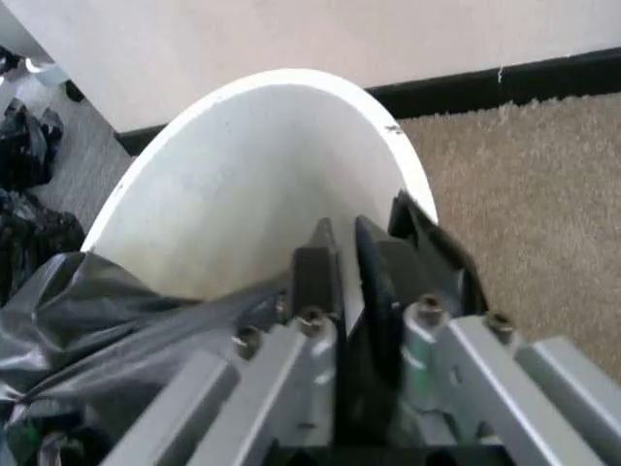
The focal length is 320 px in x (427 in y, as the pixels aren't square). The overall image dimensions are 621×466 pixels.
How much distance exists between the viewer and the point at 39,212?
0.717 meters

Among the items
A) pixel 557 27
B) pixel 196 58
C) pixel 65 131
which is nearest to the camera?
pixel 557 27

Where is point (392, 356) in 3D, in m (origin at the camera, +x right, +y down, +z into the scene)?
(0.025, 0.027, 0.093)

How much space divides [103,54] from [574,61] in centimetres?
75.7

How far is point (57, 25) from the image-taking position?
0.554m

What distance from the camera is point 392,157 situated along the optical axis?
0.605ft

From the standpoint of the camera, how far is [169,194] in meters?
0.285

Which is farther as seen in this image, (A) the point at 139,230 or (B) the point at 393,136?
(A) the point at 139,230

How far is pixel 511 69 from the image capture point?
1.458 ft

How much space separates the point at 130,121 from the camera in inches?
27.68

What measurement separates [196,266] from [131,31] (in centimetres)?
40.3

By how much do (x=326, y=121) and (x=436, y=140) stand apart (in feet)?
1.027

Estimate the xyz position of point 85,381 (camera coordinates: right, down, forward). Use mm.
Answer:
(-105, 52, 147)

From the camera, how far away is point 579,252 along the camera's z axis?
0.368m

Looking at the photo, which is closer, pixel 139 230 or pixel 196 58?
pixel 139 230

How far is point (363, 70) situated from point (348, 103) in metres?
0.317

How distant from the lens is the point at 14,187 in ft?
2.731

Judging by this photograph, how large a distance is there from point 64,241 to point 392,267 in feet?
2.419

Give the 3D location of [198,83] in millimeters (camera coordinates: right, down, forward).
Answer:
(-205, -210, 586)

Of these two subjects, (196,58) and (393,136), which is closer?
(393,136)

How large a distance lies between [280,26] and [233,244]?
28.4 cm

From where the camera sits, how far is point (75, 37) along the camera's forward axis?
566 mm

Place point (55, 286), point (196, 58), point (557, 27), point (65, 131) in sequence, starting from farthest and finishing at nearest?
1. point (65, 131)
2. point (196, 58)
3. point (557, 27)
4. point (55, 286)
